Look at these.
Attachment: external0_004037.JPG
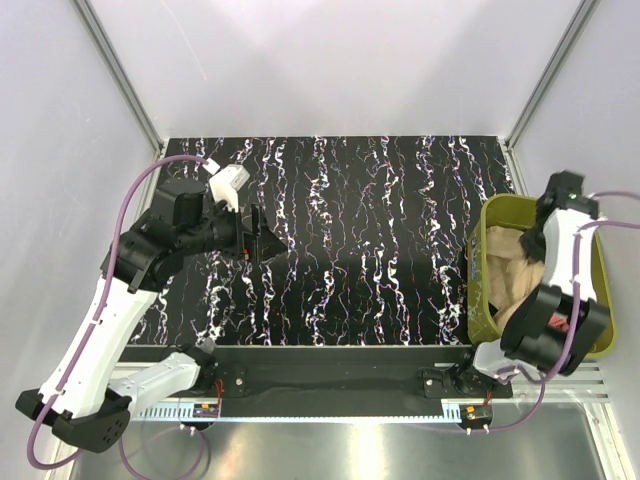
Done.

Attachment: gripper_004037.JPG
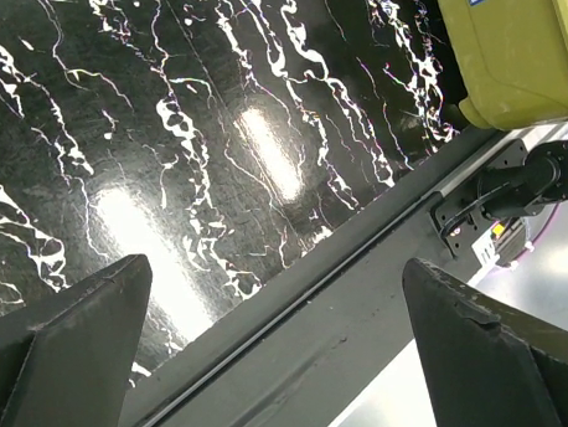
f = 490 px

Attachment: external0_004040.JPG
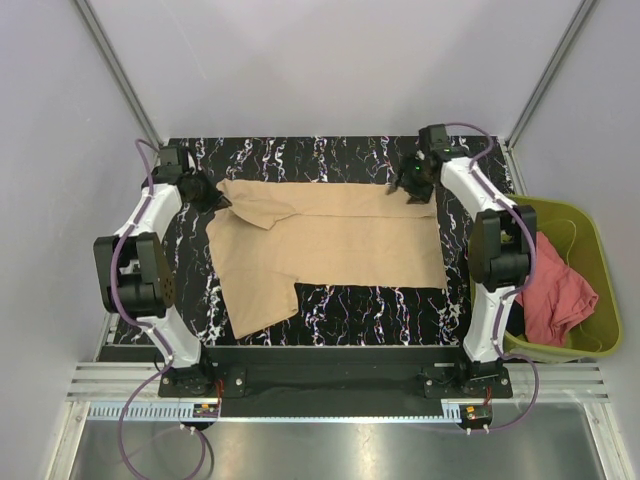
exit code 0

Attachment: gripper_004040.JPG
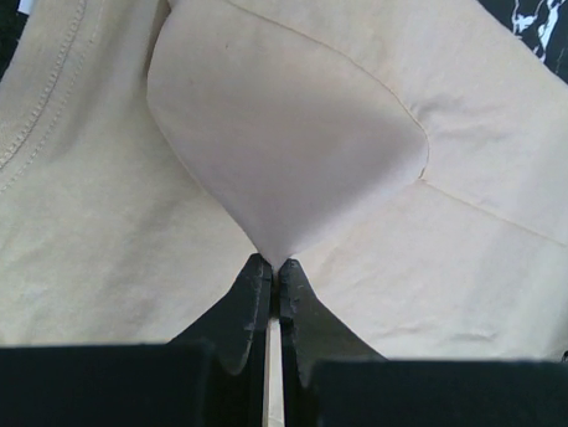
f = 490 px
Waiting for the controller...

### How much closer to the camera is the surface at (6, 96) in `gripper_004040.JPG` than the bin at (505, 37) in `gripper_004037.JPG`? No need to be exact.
34 centimeters

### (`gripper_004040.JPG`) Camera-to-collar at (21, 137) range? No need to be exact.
Approx. 19 centimeters

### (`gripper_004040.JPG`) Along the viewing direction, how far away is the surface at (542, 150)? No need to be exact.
Approx. 40 centimeters

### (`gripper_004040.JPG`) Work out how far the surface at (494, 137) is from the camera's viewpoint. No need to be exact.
Approx. 36 centimeters

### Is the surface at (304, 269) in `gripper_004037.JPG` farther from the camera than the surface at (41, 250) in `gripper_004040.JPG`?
Yep

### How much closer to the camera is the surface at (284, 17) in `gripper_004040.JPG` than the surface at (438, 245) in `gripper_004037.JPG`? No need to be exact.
36 centimeters

